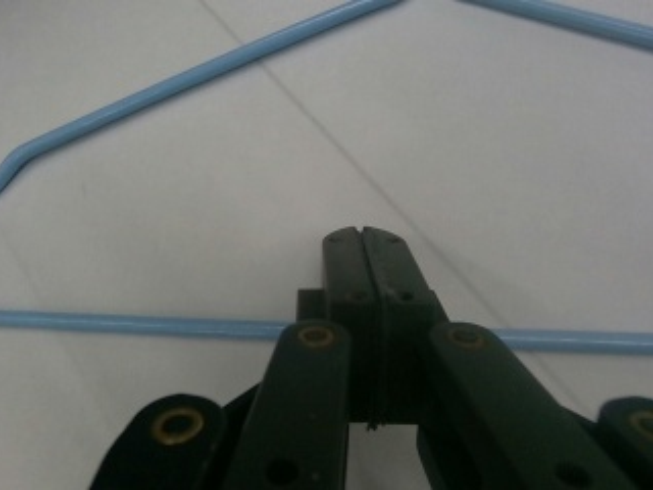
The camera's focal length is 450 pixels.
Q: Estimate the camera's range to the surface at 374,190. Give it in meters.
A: 0.118 meters
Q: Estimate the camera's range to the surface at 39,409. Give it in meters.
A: 0.115 meters
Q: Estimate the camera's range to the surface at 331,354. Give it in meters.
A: 0.066 meters
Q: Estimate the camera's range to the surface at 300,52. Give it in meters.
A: 0.132 meters
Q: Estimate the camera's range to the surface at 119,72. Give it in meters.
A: 0.139 meters
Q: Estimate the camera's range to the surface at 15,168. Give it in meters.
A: 0.134 meters
